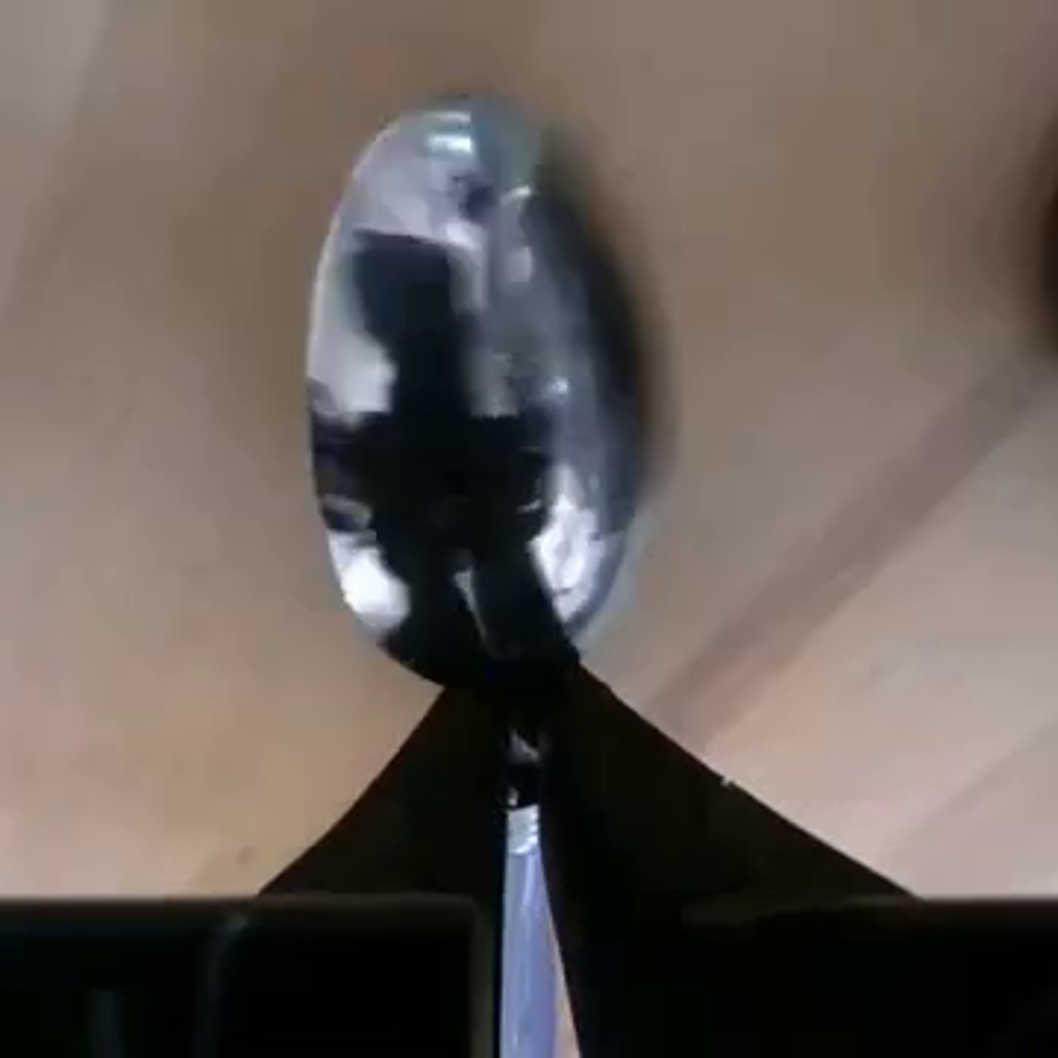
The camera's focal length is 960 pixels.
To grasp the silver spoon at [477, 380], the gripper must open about 31 mm.
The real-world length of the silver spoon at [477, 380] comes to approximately 53 mm.
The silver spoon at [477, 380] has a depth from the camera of 85 mm.
